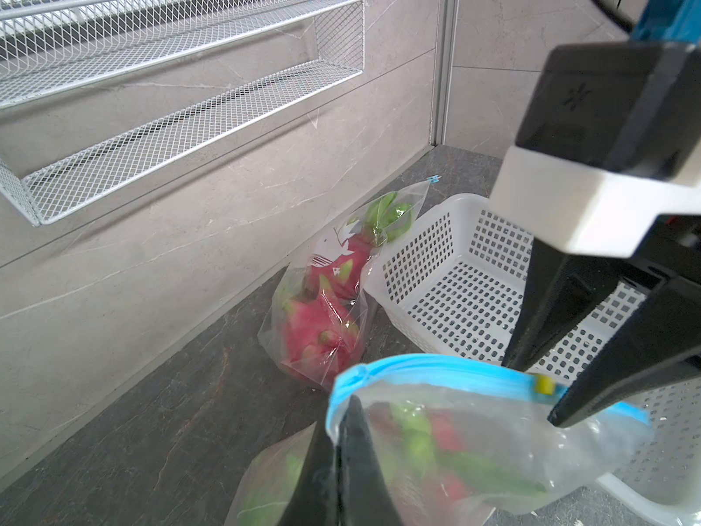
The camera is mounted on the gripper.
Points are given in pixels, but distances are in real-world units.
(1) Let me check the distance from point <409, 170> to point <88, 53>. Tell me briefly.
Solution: It's about 66.7 cm.
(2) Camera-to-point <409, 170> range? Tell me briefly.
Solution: That's 79.4 cm.
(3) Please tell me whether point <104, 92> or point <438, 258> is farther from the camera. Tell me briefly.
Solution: Point <438, 258> is the farther one.
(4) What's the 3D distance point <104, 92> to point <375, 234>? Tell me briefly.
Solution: I'd say 35.7 cm.
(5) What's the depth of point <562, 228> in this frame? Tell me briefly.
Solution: About 8.0 cm from the camera.
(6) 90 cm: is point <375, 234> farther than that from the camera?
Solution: no
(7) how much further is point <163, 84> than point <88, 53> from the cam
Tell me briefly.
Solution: by 8.1 cm
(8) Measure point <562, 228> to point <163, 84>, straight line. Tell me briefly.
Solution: Around 45.5 cm.
